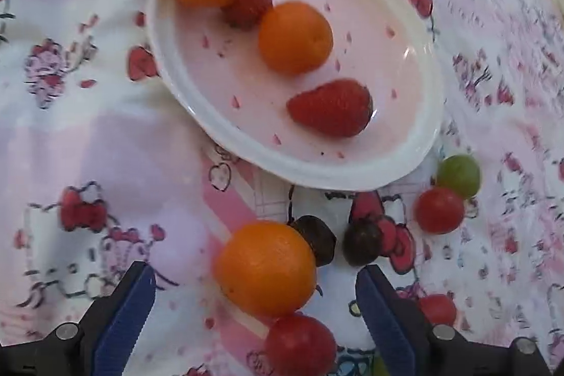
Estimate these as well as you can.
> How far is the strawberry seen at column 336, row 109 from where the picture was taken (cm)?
16.1 centimetres.
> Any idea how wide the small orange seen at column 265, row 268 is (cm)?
4.2 centimetres.
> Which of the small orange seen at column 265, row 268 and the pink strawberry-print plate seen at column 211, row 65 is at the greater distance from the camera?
The pink strawberry-print plate.
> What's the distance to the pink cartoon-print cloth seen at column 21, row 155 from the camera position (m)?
0.118 metres.
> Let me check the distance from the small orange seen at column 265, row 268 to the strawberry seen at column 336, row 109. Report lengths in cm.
9.2 centimetres.
